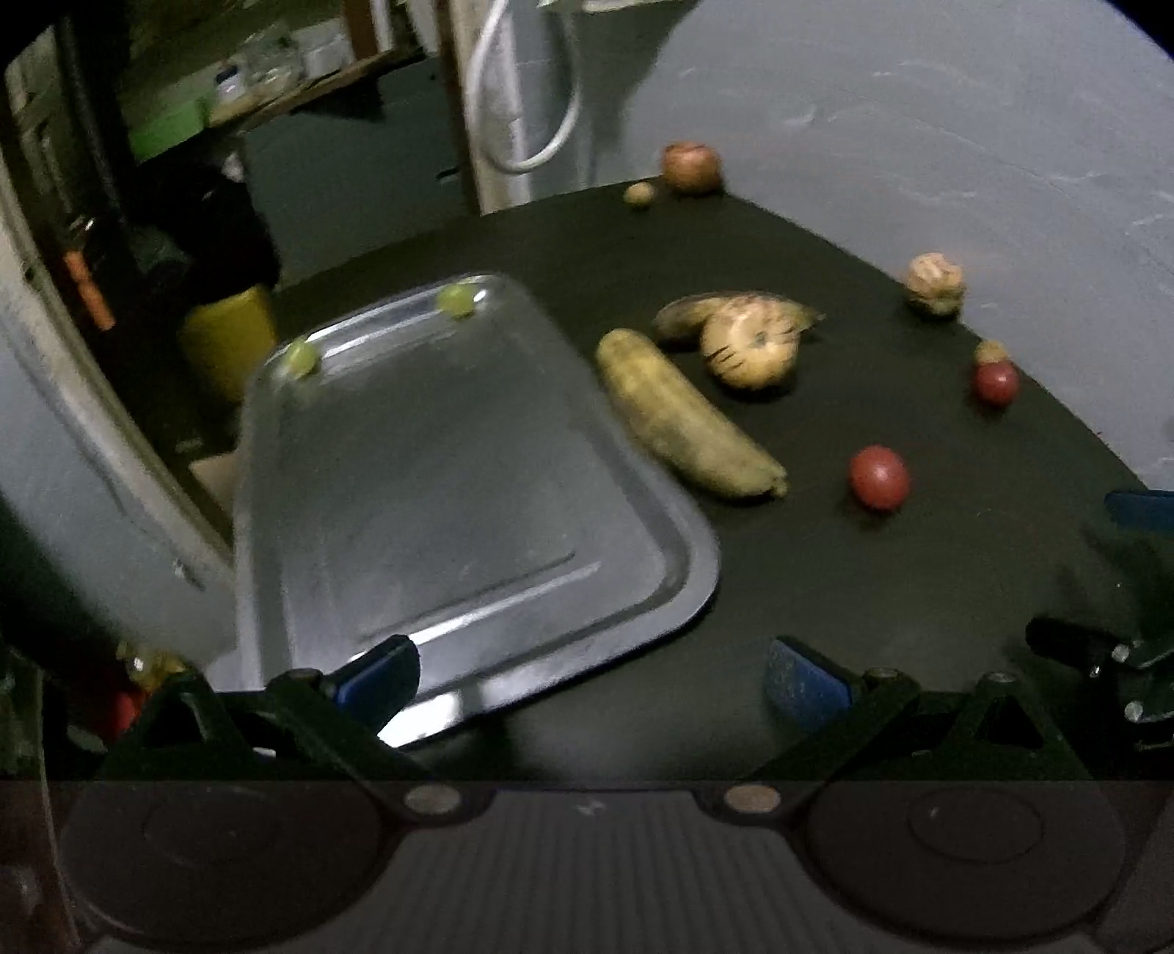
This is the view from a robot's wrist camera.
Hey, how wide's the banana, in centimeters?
Around 3.8 cm across.

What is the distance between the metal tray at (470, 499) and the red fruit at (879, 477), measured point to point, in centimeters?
It's about 20.0 cm.

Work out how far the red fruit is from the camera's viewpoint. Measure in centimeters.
Somewhere near 23.3 cm.

